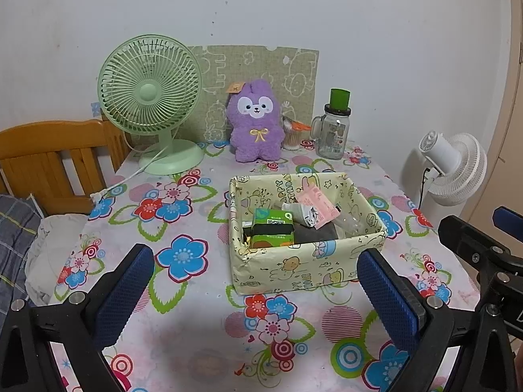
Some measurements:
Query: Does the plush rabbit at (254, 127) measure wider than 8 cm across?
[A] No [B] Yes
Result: [B]
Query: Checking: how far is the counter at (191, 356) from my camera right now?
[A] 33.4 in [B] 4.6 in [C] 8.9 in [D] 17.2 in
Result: [C]
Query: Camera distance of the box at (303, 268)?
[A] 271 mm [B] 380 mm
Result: [A]
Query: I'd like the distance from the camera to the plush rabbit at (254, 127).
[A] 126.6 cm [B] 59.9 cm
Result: [B]
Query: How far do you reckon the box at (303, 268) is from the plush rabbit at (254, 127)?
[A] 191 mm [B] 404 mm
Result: [B]
